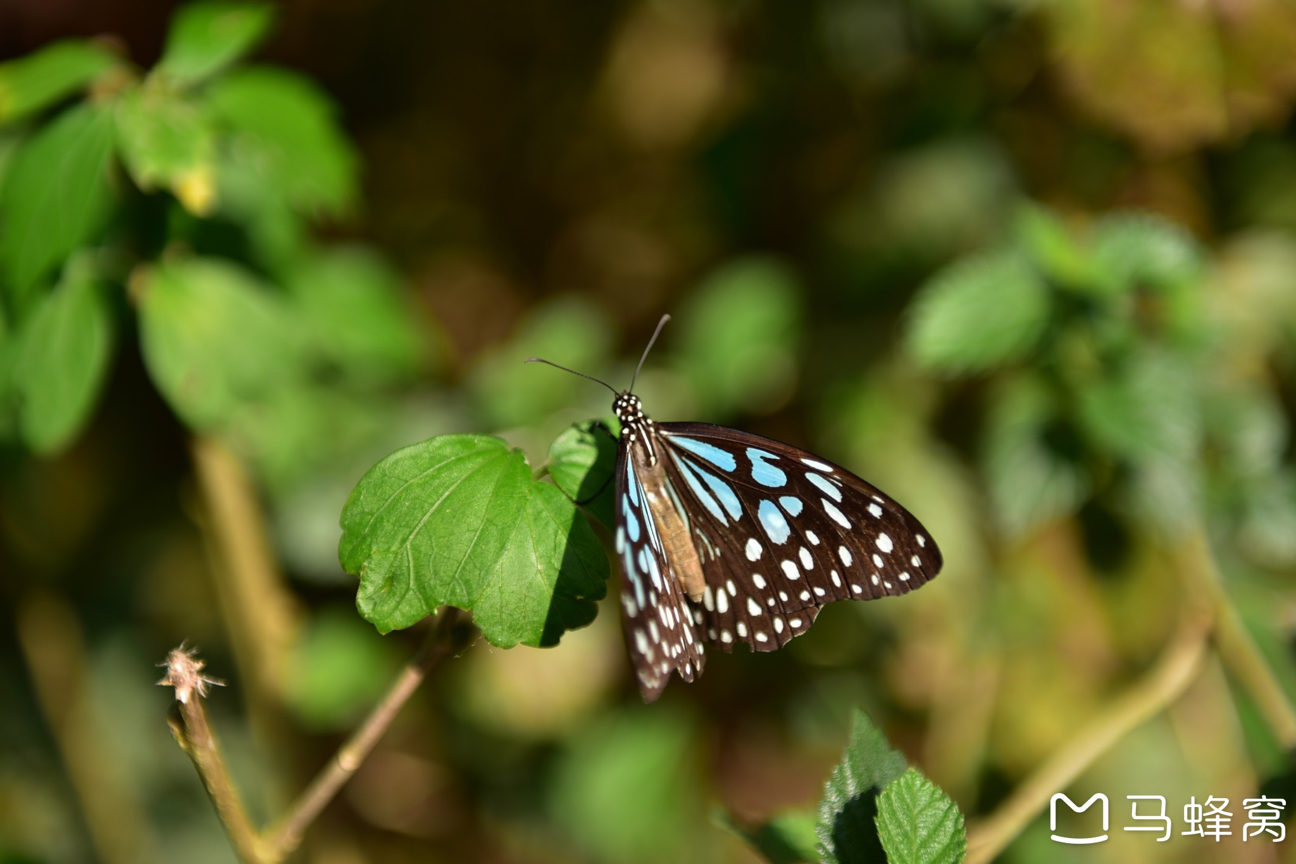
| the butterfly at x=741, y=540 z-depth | 0.19 m |
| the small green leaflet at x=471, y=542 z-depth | 0.16 m |
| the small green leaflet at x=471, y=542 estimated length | 0.04 m |
